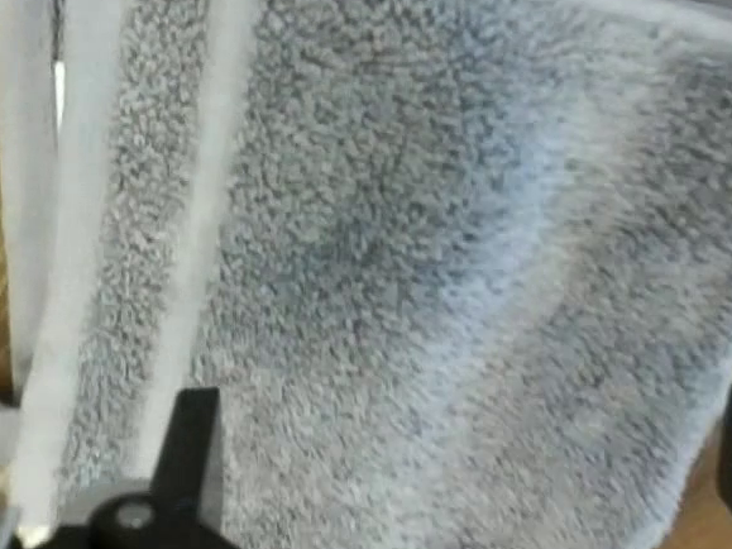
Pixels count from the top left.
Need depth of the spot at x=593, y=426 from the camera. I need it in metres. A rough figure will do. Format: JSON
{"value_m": 0.23}
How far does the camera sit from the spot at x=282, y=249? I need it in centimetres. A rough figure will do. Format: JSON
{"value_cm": 21}
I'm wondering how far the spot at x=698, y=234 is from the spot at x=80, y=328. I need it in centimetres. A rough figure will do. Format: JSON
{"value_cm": 14}
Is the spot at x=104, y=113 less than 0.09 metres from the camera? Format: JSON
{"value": false}
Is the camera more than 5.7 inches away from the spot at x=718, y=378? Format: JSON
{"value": true}
